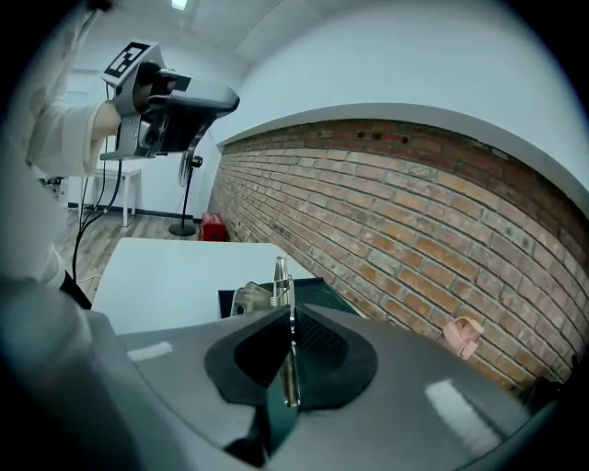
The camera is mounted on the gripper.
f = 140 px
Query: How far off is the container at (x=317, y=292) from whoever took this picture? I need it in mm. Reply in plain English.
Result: In this image, the depth of the container at (x=317, y=292) is roughly 308 millimetres.
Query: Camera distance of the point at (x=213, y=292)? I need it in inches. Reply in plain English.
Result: Measured from the camera, the point at (x=213, y=292) is 12 inches away.
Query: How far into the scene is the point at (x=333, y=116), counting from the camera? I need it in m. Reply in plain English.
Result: The point at (x=333, y=116) sits 0.53 metres from the camera.
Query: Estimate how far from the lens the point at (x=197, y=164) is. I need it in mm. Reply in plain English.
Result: The point at (x=197, y=164) is at a depth of 1553 millimetres.
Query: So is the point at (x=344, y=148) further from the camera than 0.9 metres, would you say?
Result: nope
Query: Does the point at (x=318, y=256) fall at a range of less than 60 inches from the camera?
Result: yep
